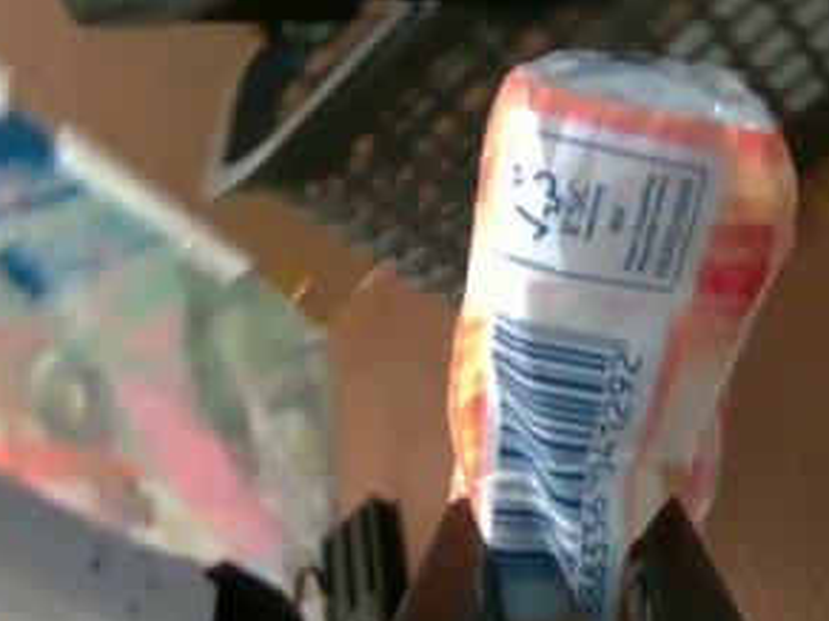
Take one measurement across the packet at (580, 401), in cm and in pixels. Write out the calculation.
True size ≈ 2.4 cm
Endpoints: (452, 382), (719, 422)
Apparent size = sqrt((719 - 452)^2 + (422 - 382)^2) = 270 px
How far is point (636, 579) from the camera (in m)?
0.074
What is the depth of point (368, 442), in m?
0.812
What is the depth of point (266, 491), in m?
1.156
